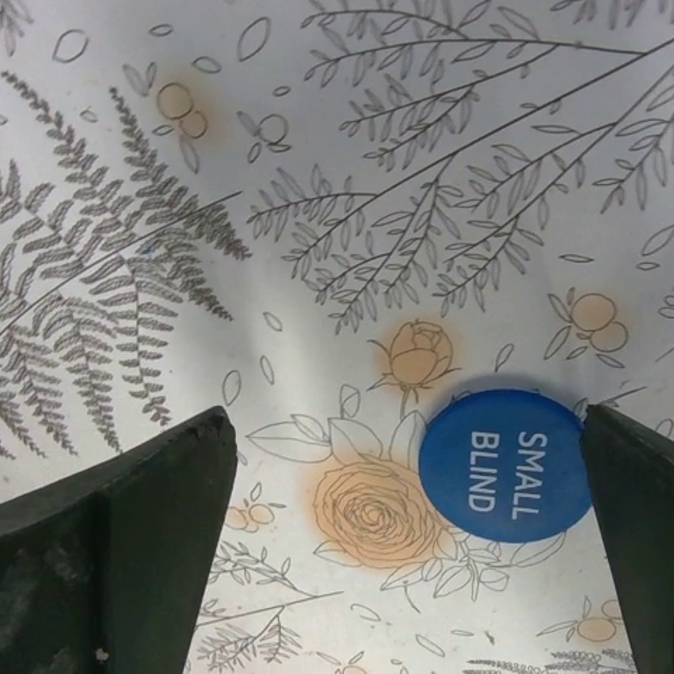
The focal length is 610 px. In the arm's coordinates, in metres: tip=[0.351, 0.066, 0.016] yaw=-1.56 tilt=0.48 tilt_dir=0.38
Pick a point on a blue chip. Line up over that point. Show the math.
Blue chip: at (503, 473)
Spot straight below the gripper: (418, 391)
Gap right in the image ~ 0.024 m
Gap up in the image ~ -0.021 m
Image right, in the arm's axes = (cos(yaw), sin(yaw)) = (cos(-1.56), sin(-1.56)) = (0.011, -1.000)
Image up, in the arm's axes = (-sin(yaw), cos(yaw)) = (1.000, 0.011)
Move = gap right * image right + gap up * image up = 0.024 * (0.011, -1.000) + (-0.021) * (1.000, 0.011) = (-0.021, -0.024) m
Target = tip + move = (0.351, 0.066) + (-0.021, -0.024) = (0.330, 0.042) m
Distance to move = sqrt((-0.021)**2 + (-0.024)**2) = 0.032 m
Lined up before moving (within 0.02 m)? 0.032 >= 0.02, so no
